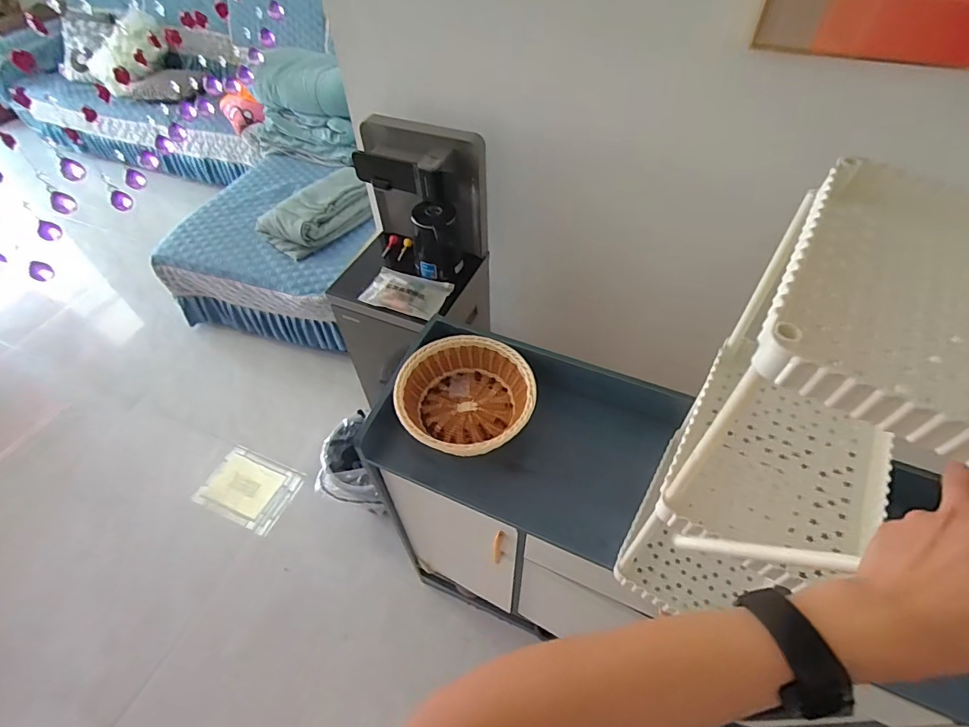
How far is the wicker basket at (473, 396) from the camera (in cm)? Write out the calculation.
Edges: (392, 395), (536, 395)
Physical size ≈ 25.7 cm
Size in the image = 536 - 392 = 144 px
Focal length ≈ 470 px
Depth = focal length × physical size / size in the image = 470 × 25.7 / 144 = 83.9 cm
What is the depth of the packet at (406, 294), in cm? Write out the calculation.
Edges: (358, 299), (453, 285)
Physical size ≈ 24.2 cm
Size in the image = √((453 - 358)² + (299 - 285)²) = 96 px
Depth = focal length × physical size / size in the image = 470 × 24.2 / 96 = 118.5 cm
